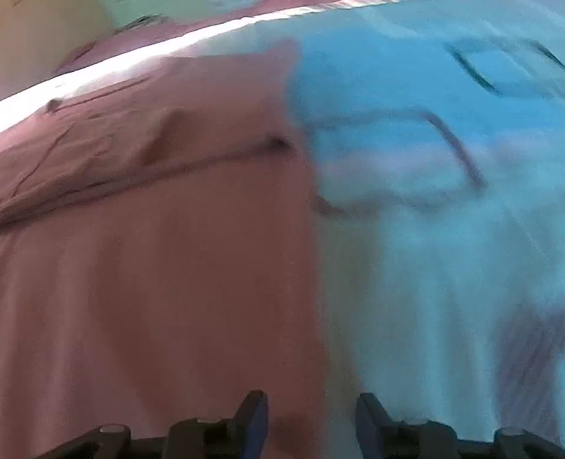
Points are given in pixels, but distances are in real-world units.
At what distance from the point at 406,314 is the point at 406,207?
0.076 metres

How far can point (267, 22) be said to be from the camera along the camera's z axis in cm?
58.4

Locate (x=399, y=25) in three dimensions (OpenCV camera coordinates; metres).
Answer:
(0.135, -0.253, 0.487)

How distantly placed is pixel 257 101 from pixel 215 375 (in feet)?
0.868

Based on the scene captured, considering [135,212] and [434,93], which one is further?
[434,93]

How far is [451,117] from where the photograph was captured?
0.313 metres

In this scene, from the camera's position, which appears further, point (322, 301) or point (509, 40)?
point (509, 40)

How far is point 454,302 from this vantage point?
19.3 centimetres

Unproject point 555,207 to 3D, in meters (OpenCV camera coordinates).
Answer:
(0.158, -0.019, 0.225)

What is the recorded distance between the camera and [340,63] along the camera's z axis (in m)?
0.419

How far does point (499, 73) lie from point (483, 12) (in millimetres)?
210

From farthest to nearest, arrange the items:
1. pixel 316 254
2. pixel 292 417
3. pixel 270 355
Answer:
pixel 316 254, pixel 270 355, pixel 292 417

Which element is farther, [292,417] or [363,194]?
[363,194]

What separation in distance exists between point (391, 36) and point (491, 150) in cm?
24.7

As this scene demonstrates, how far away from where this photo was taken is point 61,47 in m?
1.792

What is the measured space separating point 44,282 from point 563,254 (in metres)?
0.315

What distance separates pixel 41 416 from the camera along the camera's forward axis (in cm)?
18.8

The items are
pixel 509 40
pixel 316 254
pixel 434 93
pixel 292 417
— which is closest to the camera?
pixel 292 417

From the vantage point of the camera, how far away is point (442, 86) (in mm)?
350

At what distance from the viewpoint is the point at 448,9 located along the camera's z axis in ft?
1.694

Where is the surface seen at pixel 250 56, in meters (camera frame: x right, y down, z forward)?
(-0.038, -0.200, 0.485)

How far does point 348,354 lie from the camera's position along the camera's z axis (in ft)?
0.607

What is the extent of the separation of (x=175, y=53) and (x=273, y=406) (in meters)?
0.532
